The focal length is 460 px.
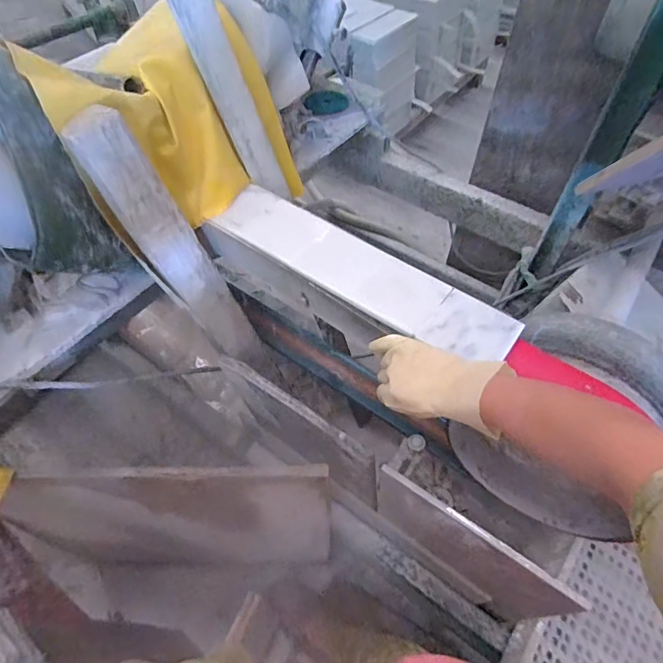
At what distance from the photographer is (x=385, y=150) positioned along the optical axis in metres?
1.238

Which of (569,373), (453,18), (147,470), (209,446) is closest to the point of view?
(569,373)

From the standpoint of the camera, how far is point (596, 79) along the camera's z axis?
0.989m

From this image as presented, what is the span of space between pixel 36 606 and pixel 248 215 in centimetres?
79.6

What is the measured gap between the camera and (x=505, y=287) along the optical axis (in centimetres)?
108.7

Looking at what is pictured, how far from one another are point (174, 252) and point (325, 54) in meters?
0.438

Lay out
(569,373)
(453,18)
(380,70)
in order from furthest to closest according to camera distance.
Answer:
(453,18)
(380,70)
(569,373)

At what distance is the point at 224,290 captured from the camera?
71.8cm

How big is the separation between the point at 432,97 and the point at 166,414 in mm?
1693

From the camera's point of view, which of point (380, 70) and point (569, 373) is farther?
point (380, 70)

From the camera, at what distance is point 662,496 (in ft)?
0.843

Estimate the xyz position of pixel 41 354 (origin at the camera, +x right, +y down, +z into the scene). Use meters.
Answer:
(-0.390, 0.031, 0.623)

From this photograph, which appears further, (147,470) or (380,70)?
(380,70)

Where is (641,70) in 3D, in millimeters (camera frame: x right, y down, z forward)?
(467, -393, 681)

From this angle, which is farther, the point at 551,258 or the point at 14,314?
the point at 551,258

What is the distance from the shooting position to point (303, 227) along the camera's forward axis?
26.26 inches

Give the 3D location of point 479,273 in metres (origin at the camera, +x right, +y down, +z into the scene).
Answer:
(0.490, -0.192, 1.501)

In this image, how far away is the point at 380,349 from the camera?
570 millimetres

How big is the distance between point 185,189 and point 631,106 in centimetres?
72.8

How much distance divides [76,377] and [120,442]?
0.745ft

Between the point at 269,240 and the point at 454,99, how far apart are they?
2002 mm

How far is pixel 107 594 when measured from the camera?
3.512 feet

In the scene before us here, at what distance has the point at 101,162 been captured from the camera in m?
0.527
